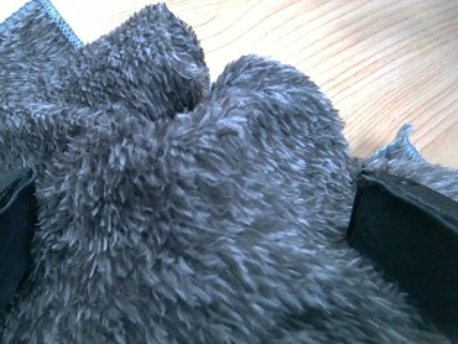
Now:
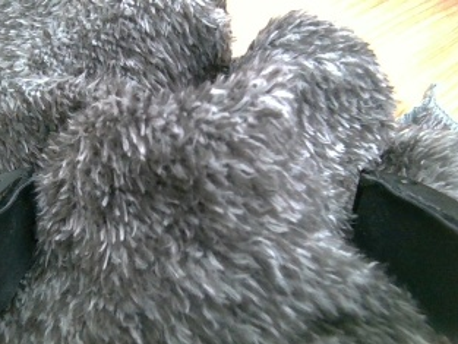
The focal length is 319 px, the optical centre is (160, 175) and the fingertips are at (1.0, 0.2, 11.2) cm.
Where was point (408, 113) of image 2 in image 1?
[382, 150]
